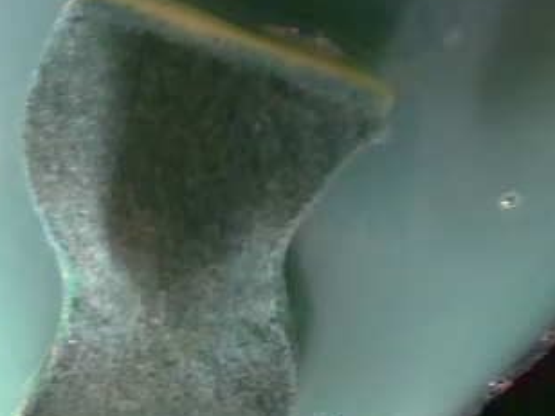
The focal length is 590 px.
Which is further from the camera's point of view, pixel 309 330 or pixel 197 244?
pixel 309 330

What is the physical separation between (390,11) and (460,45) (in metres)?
0.017

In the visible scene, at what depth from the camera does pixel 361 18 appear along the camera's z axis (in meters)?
0.133

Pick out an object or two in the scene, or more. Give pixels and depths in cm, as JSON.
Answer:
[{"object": "sponge", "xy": [177, 263], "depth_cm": 13.6}]

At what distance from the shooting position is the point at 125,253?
137 mm

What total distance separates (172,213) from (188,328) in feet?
0.104

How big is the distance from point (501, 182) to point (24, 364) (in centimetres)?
14.0

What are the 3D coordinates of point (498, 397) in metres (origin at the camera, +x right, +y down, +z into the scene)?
(0.060, 0.052, 0.163)

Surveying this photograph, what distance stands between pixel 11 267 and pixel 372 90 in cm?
10.6

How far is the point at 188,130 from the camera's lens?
4.96 inches

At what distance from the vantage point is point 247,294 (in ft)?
0.476

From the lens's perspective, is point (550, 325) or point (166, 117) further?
point (550, 325)

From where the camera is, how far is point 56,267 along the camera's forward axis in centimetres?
15.4

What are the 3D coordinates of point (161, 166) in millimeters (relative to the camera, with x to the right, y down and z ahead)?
(-26, -9, 129)

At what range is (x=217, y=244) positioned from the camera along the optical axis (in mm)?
134

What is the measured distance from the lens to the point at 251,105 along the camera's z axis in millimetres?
124

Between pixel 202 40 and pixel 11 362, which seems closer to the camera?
pixel 202 40

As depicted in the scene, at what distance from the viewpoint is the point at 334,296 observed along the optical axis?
156 mm
